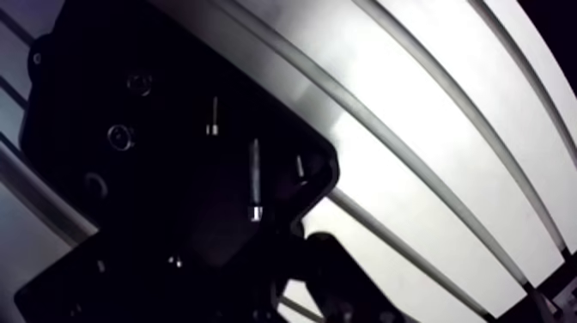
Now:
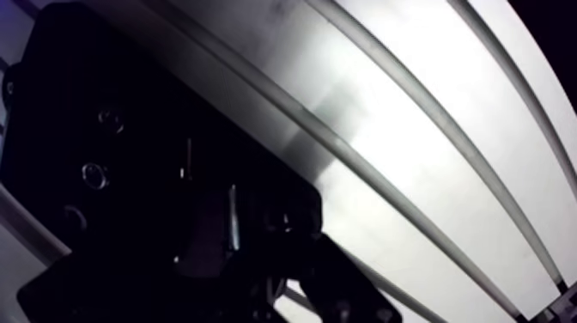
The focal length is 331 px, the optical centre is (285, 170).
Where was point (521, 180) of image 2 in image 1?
[520, 140]
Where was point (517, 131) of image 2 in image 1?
[513, 93]
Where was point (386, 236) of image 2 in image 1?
[398, 192]
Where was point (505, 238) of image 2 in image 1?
[508, 197]
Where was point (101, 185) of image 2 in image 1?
[127, 147]
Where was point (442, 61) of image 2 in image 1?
[442, 27]
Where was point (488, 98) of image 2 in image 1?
[485, 61]
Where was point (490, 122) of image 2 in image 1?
[488, 83]
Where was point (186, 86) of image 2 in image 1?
[213, 50]
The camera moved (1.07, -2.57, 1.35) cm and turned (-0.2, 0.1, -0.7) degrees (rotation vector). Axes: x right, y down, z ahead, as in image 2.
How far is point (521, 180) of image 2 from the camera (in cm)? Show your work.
In image 1: (520, 140)
Lens distortion: too large to triangulate
Depth by eye ≈ 16.8 cm
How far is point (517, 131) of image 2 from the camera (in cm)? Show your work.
In image 1: (513, 93)
Lens distortion: too large to triangulate
Depth by eye ≈ 15.5 cm
